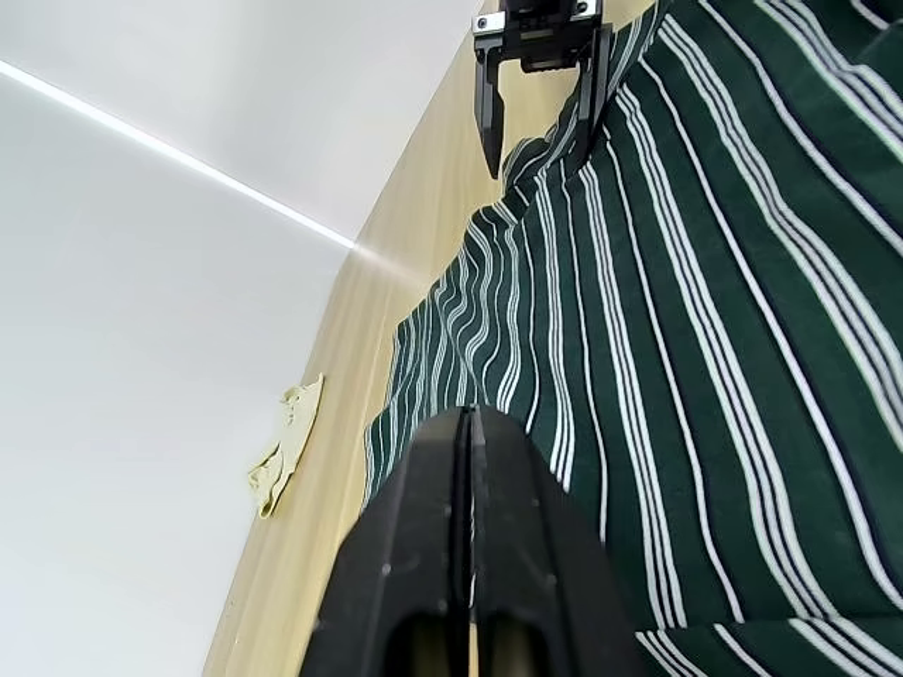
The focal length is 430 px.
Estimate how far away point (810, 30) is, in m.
0.158
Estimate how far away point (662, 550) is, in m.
0.148
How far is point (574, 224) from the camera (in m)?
0.259
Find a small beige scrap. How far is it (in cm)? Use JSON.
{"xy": [268, 478], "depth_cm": 69.5}
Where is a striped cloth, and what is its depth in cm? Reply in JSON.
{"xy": [679, 303], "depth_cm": 17.8}
